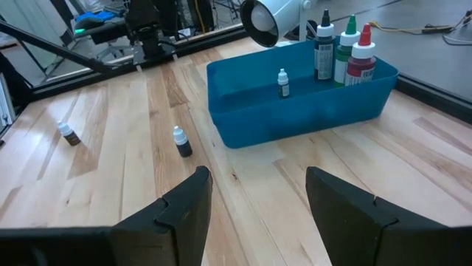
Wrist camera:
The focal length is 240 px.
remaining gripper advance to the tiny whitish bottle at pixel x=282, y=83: 32.4cm
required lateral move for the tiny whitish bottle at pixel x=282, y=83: Right
